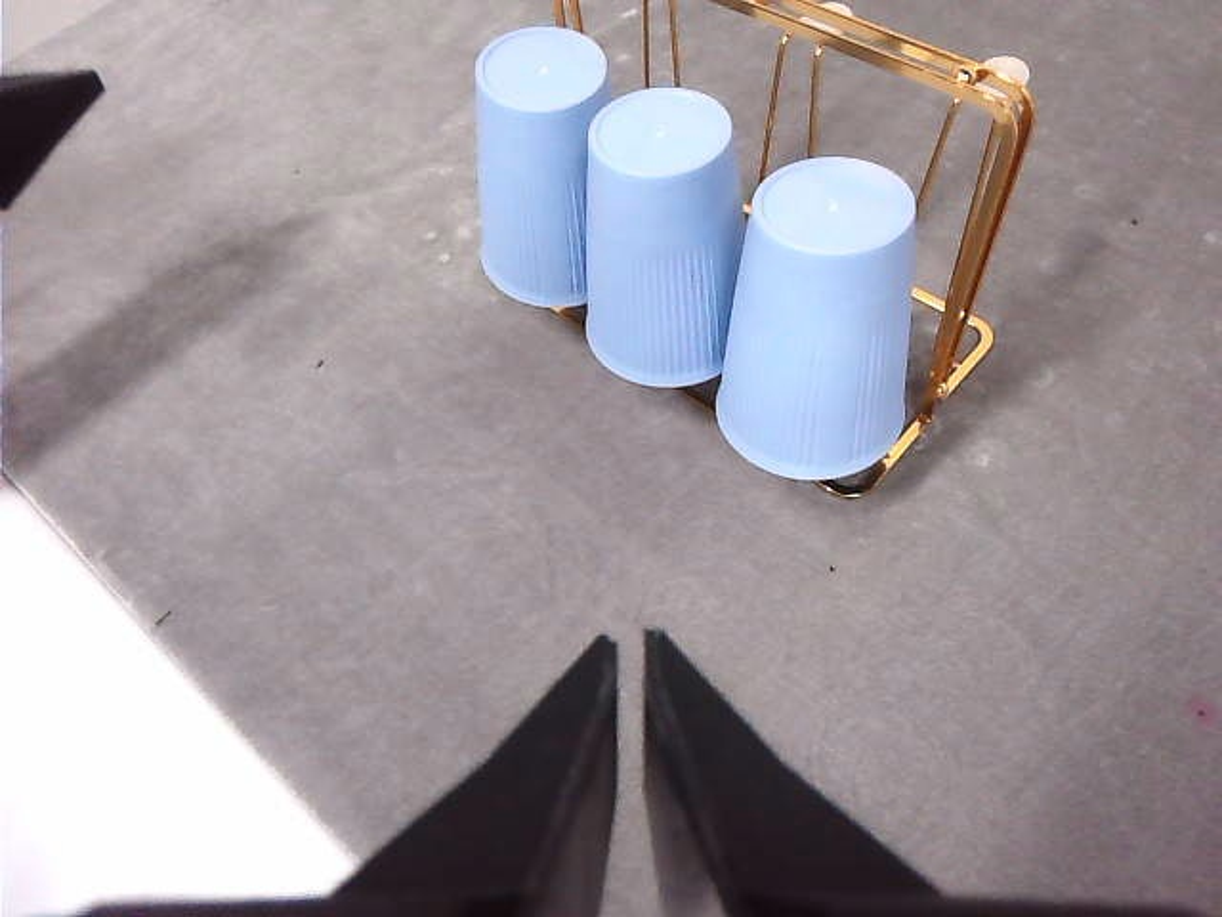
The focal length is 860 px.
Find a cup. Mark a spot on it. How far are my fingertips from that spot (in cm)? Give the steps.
Where the fingertips would meet: at (633, 662), depth ≈ 12.3 cm
Cup: at (816, 348), depth ≈ 30.6 cm
Ahead = object depth - fingertip depth = 30.6 - 12.3 = 18.3 cm
Right of the fingertips ≈ 6.7 cm
Down from the fingertips ≈ -6.8 cm
Distance = √(ahead² + right² + down²) = √(18.3² + 6.7² + (-6.8)²) = 20.6 cm
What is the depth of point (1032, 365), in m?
0.430
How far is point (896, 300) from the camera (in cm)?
30.2
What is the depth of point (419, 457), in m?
0.443
